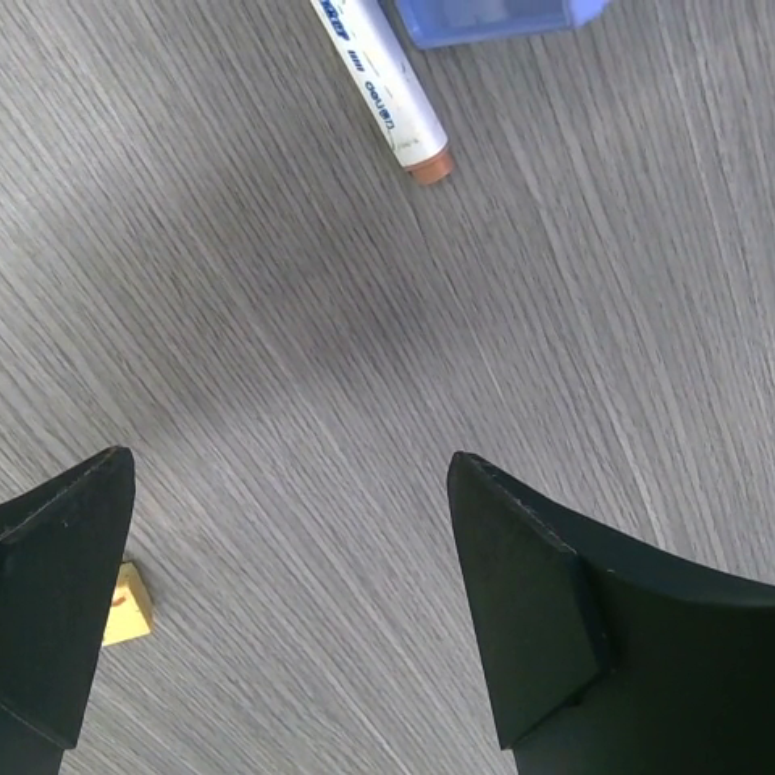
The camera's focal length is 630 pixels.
<question>Along the approach direction, how far must the gripper still advance to reach the purple-blue bin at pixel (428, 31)? [cm] Round it. Say it as you would aloud.</question>
<answer>Seven centimetres</answer>
<question>Along the approach direction, how far must the gripper still advance to reach the marker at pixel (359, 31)? [cm] Round it. Say it as you would aloud.</question>
<answer>Seven centimetres</answer>
<question>Along the approach direction, how far must the gripper still advance to reach the brownish cap? [cm] Round it. Say it as you would aloud.</question>
<answer>Six centimetres</answer>
<question>Sighting down the gripper, is the brownish cap within 2.3 centimetres of that line? Return a boolean.</question>
<answer>False</answer>
<question>Would the tool's pointing direction hit within 4 centimetres of the marker? Return a boolean.</question>
<answer>False</answer>
<question>Is the purple-blue bin rightward of where the gripper currently is? Return a boolean.</question>
<answer>True</answer>
